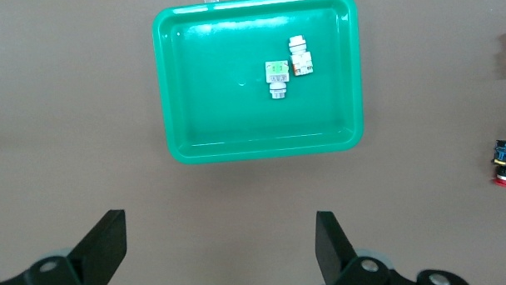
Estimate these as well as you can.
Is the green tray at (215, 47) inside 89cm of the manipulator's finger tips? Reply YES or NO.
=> YES.
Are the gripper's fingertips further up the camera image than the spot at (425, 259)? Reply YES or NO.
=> YES.
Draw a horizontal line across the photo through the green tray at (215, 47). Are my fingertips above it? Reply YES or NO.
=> NO.
